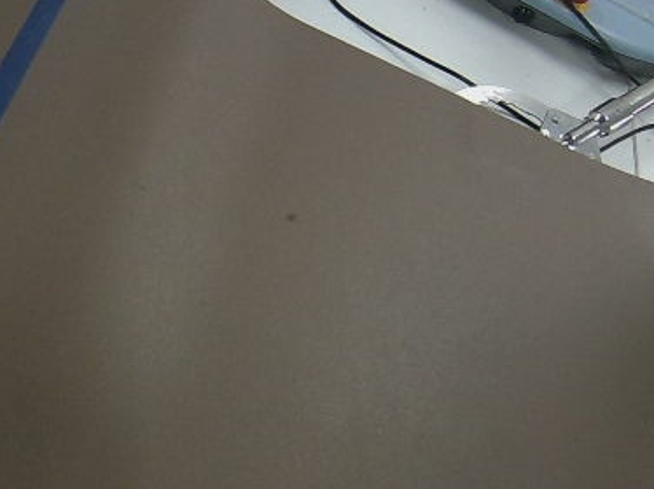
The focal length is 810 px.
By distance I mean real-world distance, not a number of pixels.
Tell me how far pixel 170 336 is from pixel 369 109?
16.0 cm

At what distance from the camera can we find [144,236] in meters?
0.291

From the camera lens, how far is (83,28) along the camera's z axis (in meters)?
0.331

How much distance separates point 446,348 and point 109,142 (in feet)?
0.506

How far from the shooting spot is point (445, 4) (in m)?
0.648

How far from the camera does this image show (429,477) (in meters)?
0.291

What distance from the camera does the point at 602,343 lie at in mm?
367

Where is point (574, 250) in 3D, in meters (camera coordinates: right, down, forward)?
(0.115, 0.003, 0.392)

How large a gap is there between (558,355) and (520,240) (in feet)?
0.188

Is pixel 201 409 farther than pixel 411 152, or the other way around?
pixel 411 152

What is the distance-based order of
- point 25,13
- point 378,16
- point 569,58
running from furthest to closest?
point 569,58 > point 378,16 > point 25,13

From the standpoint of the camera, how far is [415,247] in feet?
1.142

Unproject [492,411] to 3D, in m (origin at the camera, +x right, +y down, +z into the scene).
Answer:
(0.064, 0.065, 0.320)

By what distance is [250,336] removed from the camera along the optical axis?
0.949 feet

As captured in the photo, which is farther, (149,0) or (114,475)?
(149,0)

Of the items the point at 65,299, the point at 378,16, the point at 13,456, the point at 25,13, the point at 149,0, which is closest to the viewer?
the point at 13,456

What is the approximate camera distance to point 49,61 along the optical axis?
314mm

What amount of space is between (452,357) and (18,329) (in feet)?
0.544

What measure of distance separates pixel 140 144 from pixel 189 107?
0.104 feet

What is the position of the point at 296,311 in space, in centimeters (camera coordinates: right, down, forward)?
(-1.2, 2.5, 30.4)

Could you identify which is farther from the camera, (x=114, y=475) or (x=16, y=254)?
(x=16, y=254)

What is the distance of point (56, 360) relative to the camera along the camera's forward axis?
9.94 inches
